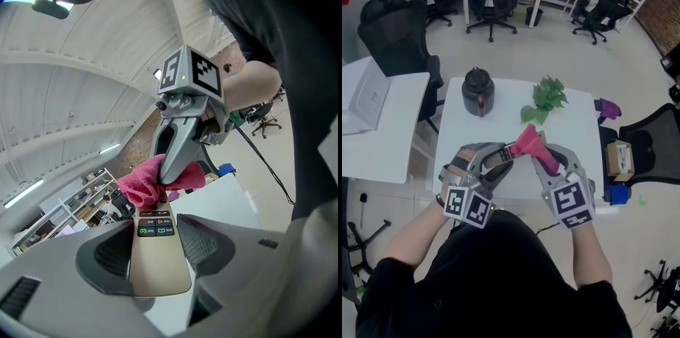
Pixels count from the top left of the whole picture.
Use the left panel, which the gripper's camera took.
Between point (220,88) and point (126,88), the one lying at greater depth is point (126,88).
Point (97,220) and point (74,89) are 3.69 metres apart.
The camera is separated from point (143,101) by 3.29 metres.
